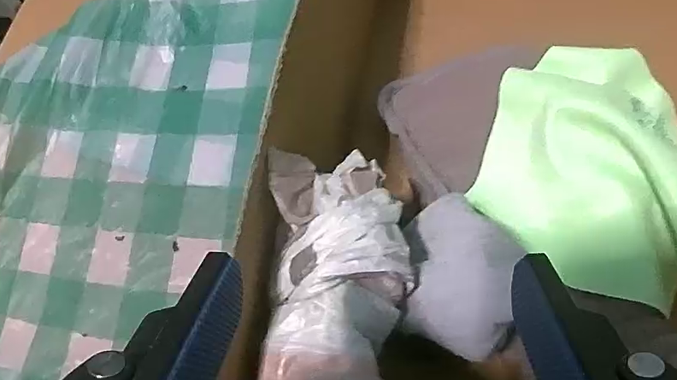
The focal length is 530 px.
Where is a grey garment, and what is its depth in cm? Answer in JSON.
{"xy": [464, 255], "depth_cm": 18.3}
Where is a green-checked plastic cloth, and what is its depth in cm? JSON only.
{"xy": [94, 162], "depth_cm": 31.8}
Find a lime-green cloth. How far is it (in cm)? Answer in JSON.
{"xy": [592, 174], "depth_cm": 21.3}
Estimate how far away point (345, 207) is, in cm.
18.6
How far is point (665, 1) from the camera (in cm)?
31.3
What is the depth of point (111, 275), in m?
0.281
